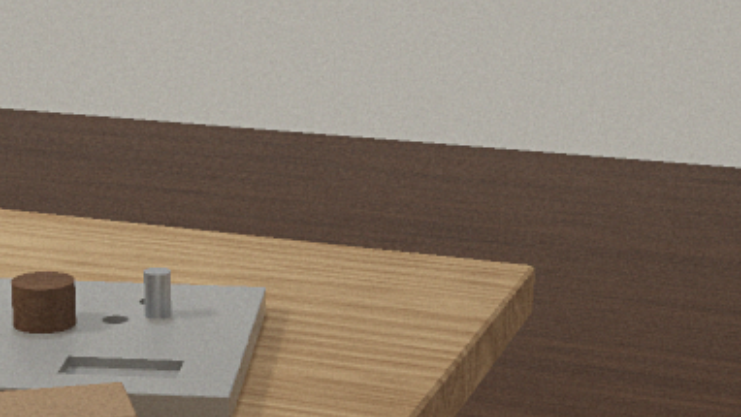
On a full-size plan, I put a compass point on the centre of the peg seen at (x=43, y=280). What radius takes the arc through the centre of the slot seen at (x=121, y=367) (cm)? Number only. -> 7.4
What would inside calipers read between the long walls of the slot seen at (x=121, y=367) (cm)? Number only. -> 2.3
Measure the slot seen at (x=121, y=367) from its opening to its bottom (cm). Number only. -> 0.5
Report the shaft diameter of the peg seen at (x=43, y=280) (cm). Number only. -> 3.0
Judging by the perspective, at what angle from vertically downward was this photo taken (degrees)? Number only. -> 76
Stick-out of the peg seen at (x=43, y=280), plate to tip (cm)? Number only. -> 2.2
